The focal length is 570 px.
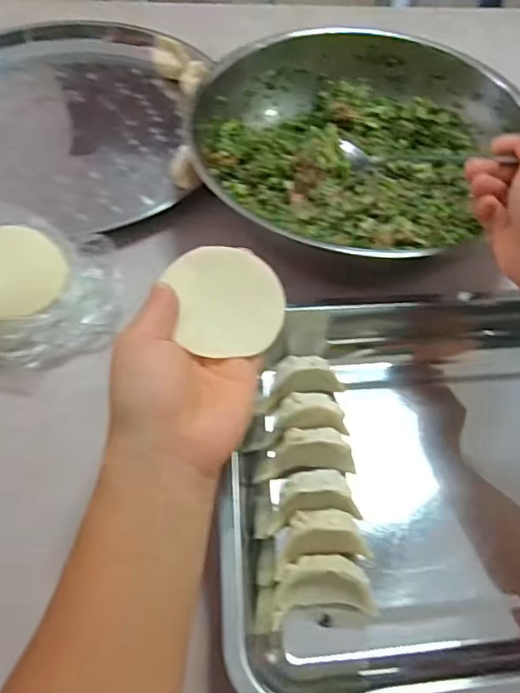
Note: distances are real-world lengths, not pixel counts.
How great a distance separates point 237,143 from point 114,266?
171 mm

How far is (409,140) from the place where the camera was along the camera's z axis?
537mm

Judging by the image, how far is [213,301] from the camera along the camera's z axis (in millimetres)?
346

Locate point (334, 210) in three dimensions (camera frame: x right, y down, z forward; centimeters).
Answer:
(6.6, -11.9, 48.6)

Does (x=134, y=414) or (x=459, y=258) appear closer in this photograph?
(x=134, y=414)

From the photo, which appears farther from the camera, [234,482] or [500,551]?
[500,551]

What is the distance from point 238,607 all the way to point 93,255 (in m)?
0.296

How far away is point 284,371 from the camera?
0.414 meters

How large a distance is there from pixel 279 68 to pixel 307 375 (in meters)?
0.346

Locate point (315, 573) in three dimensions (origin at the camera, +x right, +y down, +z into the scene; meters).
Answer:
(0.033, 0.132, 0.333)

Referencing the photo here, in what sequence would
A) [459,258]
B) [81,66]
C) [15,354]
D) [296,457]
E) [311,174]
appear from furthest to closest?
[81,66], [311,174], [459,258], [15,354], [296,457]

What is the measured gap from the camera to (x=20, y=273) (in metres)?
0.433

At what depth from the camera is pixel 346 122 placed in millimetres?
535

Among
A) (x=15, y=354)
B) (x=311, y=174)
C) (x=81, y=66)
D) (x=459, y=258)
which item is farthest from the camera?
(x=81, y=66)

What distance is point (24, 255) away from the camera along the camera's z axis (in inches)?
17.22

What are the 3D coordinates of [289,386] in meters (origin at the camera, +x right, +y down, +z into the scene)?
(0.022, 0.029, 0.409)

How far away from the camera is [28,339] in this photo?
0.429 metres

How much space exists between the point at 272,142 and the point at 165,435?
0.348 metres

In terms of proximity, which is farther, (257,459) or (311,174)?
(311,174)

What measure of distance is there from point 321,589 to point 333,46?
508 mm

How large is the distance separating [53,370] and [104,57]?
40.6 centimetres

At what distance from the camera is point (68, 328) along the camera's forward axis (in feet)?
1.447

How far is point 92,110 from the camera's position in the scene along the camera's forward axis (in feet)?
2.023
